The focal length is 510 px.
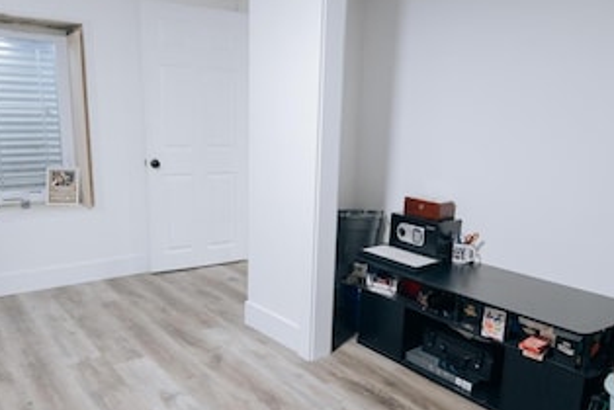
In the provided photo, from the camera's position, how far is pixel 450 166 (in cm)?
309

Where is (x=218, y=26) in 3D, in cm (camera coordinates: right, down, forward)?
(-74, -146, 429)

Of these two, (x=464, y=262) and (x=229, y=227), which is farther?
(x=229, y=227)

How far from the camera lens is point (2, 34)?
3.76 meters

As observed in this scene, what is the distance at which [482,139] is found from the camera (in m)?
2.92

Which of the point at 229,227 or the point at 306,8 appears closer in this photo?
the point at 306,8

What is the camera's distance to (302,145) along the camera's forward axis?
9.09ft

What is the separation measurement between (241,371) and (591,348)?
165 centimetres

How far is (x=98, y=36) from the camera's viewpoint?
3.91 m

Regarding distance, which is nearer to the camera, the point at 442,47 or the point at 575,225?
the point at 575,225

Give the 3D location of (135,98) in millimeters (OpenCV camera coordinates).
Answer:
(-1382, -847, 4137)

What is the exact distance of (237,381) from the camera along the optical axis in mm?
2560

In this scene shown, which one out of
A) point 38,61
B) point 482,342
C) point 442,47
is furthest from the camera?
point 38,61

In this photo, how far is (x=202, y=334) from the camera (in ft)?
10.2

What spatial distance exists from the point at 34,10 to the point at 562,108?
3473 millimetres

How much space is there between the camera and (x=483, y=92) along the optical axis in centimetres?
290

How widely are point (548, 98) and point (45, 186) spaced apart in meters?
3.61

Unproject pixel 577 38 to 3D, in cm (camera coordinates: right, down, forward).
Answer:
(130, -79, 251)

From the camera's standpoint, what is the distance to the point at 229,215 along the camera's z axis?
4591 millimetres

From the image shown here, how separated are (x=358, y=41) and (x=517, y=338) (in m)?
2.31

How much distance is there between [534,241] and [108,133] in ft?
10.4

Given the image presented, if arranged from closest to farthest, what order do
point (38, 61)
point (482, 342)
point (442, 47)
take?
point (482, 342) → point (442, 47) → point (38, 61)

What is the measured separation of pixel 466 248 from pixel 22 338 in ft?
8.71
